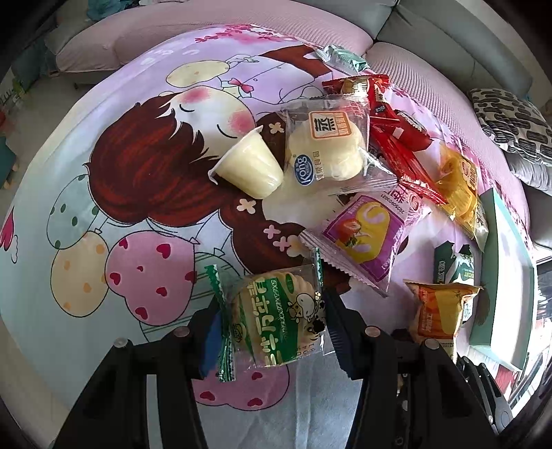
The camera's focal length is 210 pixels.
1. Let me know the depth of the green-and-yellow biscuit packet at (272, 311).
~0.100 meters.
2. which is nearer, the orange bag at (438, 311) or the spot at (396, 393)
The spot at (396, 393).
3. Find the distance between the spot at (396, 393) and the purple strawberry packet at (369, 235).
~0.090 meters.
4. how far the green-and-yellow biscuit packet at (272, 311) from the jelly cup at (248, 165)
~0.083 meters.
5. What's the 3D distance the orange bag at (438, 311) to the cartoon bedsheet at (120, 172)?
~0.243 meters.
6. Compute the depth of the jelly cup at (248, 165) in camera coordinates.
~0.122 meters.
